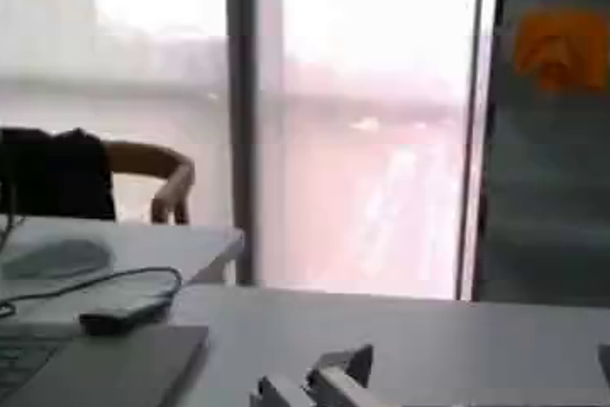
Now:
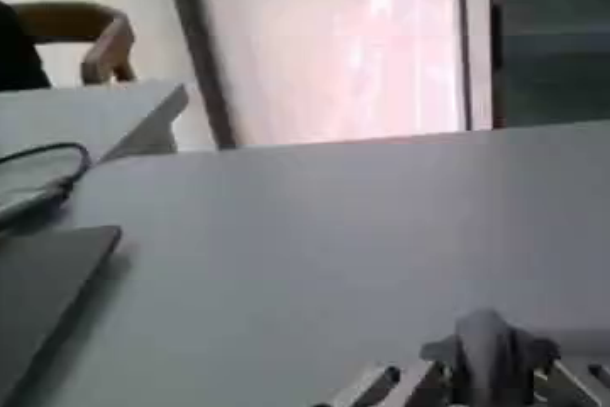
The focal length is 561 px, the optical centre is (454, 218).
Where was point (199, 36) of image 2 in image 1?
[243, 182]
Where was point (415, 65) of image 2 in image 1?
[421, 231]
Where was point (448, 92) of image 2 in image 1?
[445, 257]
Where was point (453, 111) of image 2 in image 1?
[447, 274]
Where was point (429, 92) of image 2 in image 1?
[429, 255]
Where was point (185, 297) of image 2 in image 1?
[244, 374]
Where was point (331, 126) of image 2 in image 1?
[339, 272]
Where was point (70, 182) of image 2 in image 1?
[170, 295]
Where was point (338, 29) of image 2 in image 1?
[360, 193]
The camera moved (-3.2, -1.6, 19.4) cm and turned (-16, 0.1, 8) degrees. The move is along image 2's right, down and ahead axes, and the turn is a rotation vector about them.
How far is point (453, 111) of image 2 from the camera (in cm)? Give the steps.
Same point in image 1: (447, 274)
Lens distortion: small
With the camera's turn undone = (447, 274) rotated by (16, -0.1, -8) degrees = (443, 117)
Shift in x = 443 - 453 = -10 px
Pixels from centre = 443 - 454 = -11 px
Depth = (focal length × move right - pixels from centre × move ahead) / shift = (561 × (-3.2) - (-11) × 19.4) / (-10) = (-1795.2 - (-213.4)) / (-10) = -1581.8 / (-10) = 158.2 cm
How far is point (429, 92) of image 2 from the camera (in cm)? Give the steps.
Same point in image 1: (429, 255)
Lens distortion: small
With the camera's turn undone = (429, 255) rotated by (16, -0.1, -8) degrees = (422, 100)
Shift in y = 100 - 92 = 8 px, too small to triangulate
Depth by eye ≈ 156.8 cm
